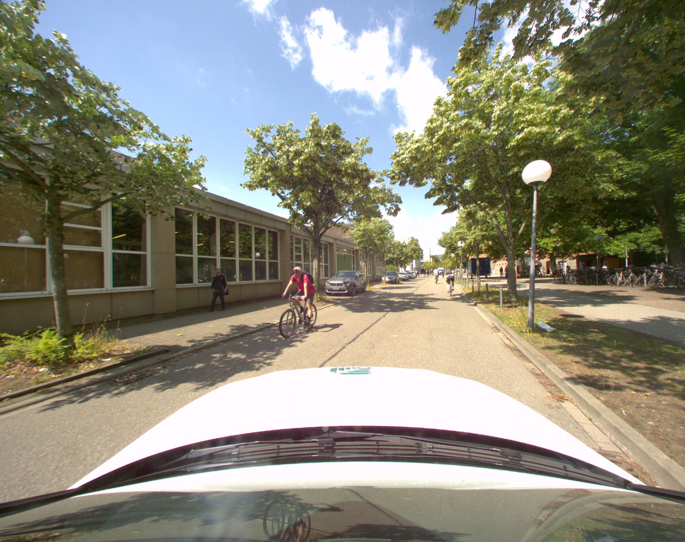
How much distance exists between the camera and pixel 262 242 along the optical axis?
17.2 m

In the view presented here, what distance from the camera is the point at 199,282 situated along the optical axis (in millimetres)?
10849

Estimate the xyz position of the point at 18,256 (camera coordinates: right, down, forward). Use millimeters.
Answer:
(-7946, -309, 6185)

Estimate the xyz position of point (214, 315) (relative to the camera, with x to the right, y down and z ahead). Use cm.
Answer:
(-492, 167, 950)

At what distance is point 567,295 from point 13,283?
19.2 meters

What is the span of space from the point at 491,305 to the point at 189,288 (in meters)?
11.8

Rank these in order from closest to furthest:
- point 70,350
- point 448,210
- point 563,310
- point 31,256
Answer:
1. point 70,350
2. point 31,256
3. point 563,310
4. point 448,210

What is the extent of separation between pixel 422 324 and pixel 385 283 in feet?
74.3

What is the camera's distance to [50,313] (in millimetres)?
6498

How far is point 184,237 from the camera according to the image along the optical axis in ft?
44.5

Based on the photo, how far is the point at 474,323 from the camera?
24.1 ft

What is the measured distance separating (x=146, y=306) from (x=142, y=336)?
2.90 metres

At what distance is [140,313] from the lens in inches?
332

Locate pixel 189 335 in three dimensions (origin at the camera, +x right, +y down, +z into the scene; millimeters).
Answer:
(-3961, 1634, 6420)

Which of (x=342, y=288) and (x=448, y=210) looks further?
(x=342, y=288)

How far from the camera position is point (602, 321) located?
647cm

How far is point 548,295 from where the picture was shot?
1254cm

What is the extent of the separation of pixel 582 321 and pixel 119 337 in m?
11.2

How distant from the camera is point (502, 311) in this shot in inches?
327

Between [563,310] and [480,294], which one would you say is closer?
[563,310]

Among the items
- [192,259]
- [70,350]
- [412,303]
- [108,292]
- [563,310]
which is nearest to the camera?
[70,350]

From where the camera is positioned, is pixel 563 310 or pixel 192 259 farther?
pixel 192 259

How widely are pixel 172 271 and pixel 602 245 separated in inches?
1503
